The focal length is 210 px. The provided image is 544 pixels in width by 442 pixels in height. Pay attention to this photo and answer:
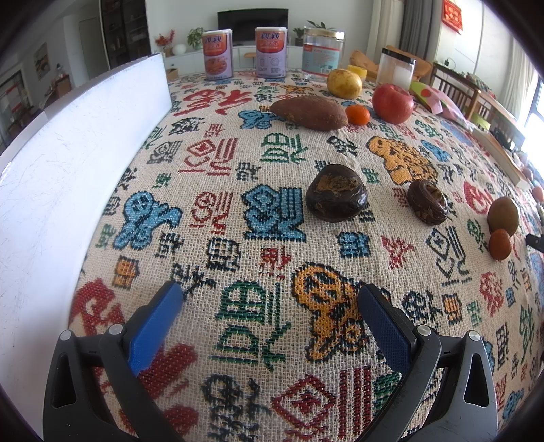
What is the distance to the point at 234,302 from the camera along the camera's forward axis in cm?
10.9

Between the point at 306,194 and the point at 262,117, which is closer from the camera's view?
the point at 306,194

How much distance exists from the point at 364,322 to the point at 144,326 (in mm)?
110

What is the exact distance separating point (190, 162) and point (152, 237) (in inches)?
3.28

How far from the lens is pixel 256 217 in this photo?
14.4 centimetres

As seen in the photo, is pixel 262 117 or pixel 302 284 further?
pixel 262 117

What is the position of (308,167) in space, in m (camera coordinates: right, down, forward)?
(0.034, -0.050, 0.177)

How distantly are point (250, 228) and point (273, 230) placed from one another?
0.59 inches

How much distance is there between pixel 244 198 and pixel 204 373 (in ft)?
0.393

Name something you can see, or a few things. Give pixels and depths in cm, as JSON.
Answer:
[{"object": "patterned woven cloth", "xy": [272, 153], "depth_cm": 18.9}]

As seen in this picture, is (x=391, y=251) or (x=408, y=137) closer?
(x=391, y=251)

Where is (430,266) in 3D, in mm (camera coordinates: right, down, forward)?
(117, 30, 118)

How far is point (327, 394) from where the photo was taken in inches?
3.05

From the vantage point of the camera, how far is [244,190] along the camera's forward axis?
0.521ft

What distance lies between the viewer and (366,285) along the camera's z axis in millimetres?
101

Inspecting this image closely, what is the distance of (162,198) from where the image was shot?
15.4 cm

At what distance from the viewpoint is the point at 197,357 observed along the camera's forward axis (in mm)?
89

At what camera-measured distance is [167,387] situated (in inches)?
3.01
